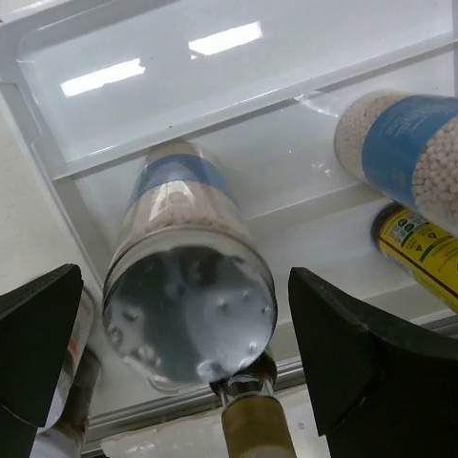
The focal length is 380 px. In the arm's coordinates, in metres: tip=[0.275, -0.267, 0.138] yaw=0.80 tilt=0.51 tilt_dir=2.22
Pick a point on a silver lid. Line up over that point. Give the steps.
Silver lid: at (191, 307)
Where the gripper would land: (182, 274)
Gap right in the picture ~ 0.001 m
Gap up in the picture ~ 0.006 m, ignoring height (the point only appears below the landing spot because of the viewpoint)
Picture right, in the arm's axes = (cos(yaw), sin(yaw)) = (cos(0.80), sin(0.80)) = (0.697, 0.717)
Picture up, in the arm's axes = (-sin(yaw), cos(yaw)) = (-0.717, 0.697)
Move = gap right * picture right + gap up * picture up = 0.001 * (0.697, 0.717) + 0.006 * (-0.717, 0.697) = (-0.004, 0.005) m
Target = tip + move = (0.275, -0.267) + (-0.004, 0.005) = (0.271, -0.262) m
Length of the move = sqrt((-0.004)**2 + 0.005**2) = 0.006 m
Already lined up (within 0.02 m)? 0.006 < 0.02, so yes
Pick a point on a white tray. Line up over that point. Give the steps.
White tray: at (95, 81)
Where the gripper would land: (182, 274)
Gap right in the picture ~ -0.047 m
Gap up in the picture ~ 0.073 m
Picture right, in the arm's axes = (cos(yaw), sin(yaw)) = (cos(0.80), sin(0.80)) = (0.697, 0.717)
Picture up, in the arm's axes = (-sin(yaw), cos(yaw)) = (-0.717, 0.697)
Move = gap right * picture right + gap up * picture up = -0.047 * (0.697, 0.717) + 0.073 * (-0.717, 0.697) = (-0.085, 0.017) m
Target = tip + move = (0.275, -0.267) + (-0.085, 0.017) = (0.190, -0.250) m
Length of the move = sqrt((-0.085)**2 + 0.017**2) = 0.087 m
Already lined up (within 0.02 m)? 0.087 >= 0.02, so no
